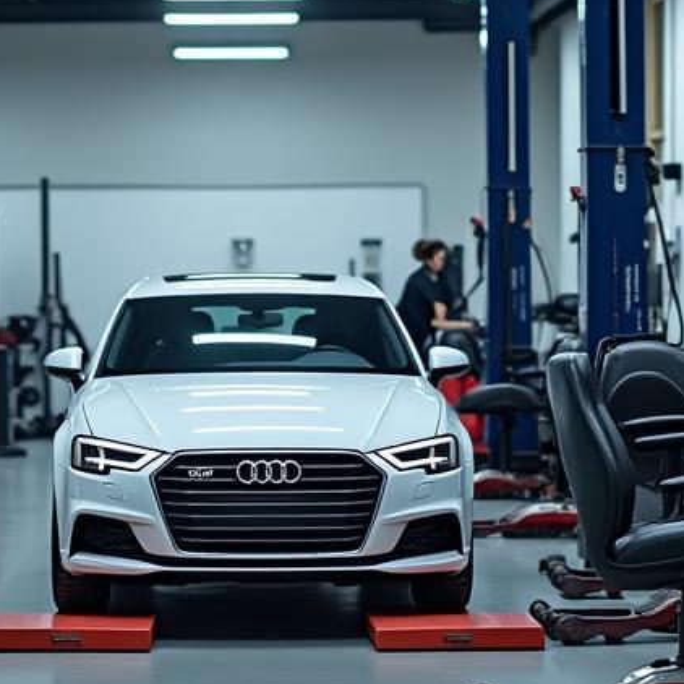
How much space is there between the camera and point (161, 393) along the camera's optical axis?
7.41m

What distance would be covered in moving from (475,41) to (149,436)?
13508 millimetres

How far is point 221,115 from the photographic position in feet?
65.3

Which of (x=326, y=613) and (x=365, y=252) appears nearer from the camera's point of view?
(x=326, y=613)

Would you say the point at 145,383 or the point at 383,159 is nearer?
the point at 145,383

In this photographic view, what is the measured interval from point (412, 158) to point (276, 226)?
1.50 meters

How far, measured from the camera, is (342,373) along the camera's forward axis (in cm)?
783

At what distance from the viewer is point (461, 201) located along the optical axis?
65.1 feet

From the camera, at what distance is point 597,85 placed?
9.91 m

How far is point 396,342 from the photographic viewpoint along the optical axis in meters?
8.10

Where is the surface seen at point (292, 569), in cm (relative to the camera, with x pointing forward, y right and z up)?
(692, -17, -77)

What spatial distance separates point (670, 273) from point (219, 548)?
3090mm

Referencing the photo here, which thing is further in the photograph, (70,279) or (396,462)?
(70,279)

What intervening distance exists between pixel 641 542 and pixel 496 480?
253 inches

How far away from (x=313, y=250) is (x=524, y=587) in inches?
448

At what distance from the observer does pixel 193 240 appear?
1974 cm

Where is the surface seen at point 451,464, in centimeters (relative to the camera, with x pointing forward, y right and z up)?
(710, 38, -42)

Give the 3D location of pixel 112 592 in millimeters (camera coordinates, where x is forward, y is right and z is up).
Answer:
(8008, -904, -985)

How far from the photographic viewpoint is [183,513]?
272 inches

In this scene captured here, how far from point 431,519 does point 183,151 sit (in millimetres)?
13195

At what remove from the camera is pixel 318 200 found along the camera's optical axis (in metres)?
19.8
